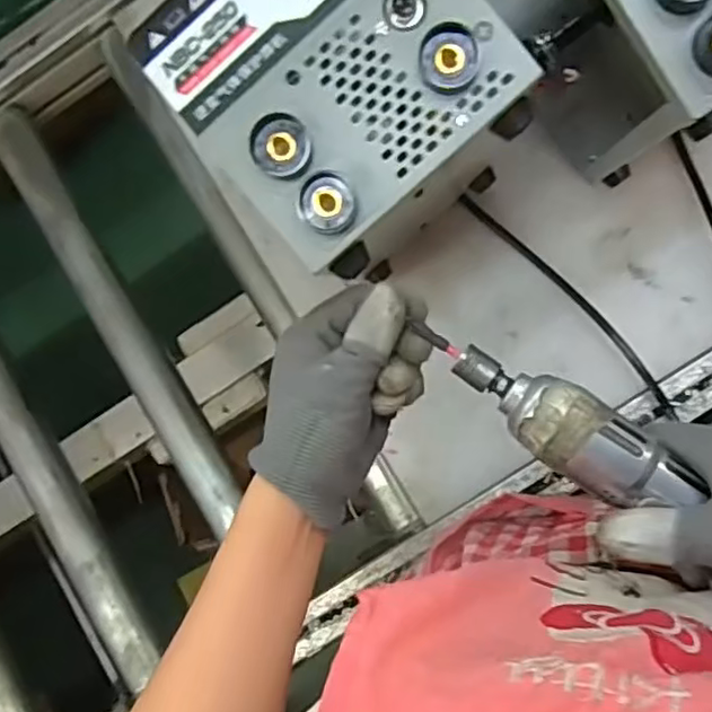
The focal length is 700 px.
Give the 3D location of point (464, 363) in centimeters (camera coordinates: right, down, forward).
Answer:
(5.6, 0.5, 35.1)

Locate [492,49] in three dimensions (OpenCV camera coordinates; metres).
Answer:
(0.070, -0.153, 0.359)

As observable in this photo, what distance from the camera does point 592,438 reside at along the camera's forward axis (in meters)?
0.33

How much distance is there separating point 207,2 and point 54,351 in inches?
55.15

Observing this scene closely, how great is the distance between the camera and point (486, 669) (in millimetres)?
241

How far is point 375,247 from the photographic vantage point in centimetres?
61.1

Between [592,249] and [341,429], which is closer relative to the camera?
[341,429]

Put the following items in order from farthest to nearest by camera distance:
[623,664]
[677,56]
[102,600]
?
[102,600] > [677,56] > [623,664]

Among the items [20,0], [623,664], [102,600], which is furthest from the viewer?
[20,0]

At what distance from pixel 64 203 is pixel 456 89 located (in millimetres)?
522

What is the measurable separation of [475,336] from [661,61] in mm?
314

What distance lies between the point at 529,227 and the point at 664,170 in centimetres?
12.1

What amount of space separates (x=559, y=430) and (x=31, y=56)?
71.1 cm

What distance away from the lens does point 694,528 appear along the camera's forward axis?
29.1 centimetres

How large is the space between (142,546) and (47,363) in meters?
0.85

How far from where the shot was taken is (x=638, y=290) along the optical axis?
0.60 meters

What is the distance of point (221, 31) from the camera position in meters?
0.39

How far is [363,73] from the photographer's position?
0.37 metres

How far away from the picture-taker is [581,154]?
23.61 inches

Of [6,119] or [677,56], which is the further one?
[6,119]

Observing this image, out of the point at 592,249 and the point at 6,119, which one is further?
the point at 6,119

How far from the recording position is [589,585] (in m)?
0.32

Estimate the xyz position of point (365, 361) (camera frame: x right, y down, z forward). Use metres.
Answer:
(0.006, 0.004, 0.362)
